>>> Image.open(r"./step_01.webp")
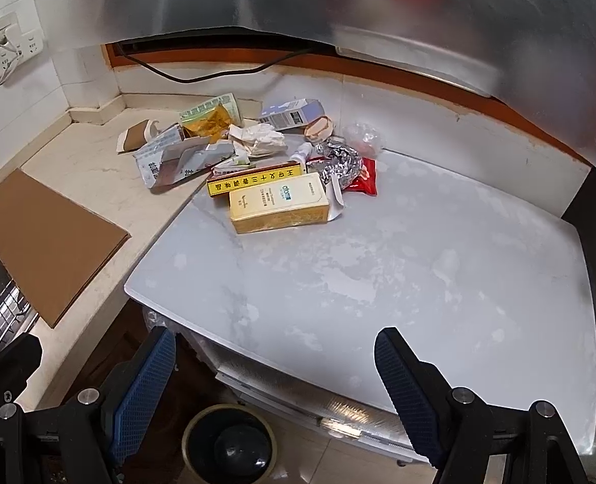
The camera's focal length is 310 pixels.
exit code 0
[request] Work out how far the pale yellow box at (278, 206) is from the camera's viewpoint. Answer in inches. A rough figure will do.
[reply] Around 16 in.
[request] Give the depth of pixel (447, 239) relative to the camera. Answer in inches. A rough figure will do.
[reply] Around 17 in.
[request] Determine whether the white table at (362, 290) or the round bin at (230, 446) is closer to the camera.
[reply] The white table.
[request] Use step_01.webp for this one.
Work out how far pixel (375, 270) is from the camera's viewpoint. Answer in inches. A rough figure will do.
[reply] Around 15 in.
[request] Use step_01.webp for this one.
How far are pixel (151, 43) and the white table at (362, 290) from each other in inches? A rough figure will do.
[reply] Around 27 in.
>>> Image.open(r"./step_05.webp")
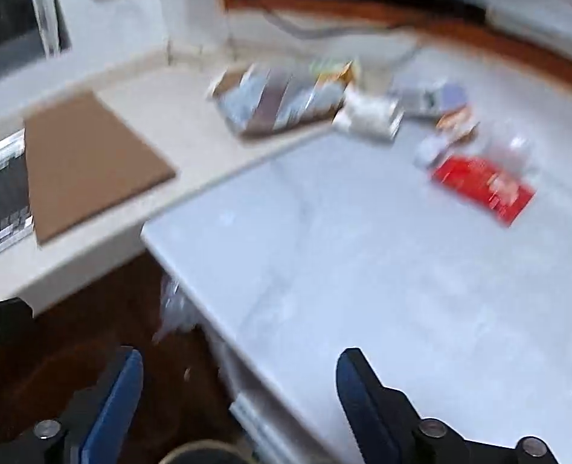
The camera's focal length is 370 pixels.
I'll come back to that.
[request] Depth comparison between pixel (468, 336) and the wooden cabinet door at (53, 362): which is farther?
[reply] The wooden cabinet door at (53, 362).
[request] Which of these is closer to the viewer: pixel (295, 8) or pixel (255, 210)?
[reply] Pixel (255, 210).
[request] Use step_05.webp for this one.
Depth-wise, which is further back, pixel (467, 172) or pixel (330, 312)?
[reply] Pixel (467, 172).
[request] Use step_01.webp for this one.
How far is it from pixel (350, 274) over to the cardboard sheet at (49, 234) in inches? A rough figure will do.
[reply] Around 20 in.
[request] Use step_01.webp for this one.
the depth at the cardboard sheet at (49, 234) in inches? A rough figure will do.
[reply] Around 17 in.
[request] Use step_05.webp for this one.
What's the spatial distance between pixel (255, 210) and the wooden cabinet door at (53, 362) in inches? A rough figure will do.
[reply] Around 11 in.
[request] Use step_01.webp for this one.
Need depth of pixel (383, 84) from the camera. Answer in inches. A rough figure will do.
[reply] Around 19 in.
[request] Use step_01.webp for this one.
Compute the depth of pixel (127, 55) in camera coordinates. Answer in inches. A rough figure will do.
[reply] Around 23 in.
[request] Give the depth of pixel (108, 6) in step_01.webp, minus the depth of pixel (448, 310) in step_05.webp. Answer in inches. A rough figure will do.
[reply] 7 in.
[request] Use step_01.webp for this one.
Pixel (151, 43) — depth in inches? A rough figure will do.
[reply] Around 22 in.
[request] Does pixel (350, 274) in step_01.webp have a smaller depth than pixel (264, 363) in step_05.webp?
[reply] Nope.
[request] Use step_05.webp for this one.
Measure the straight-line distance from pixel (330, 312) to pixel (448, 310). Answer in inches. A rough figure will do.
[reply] Around 3 in.
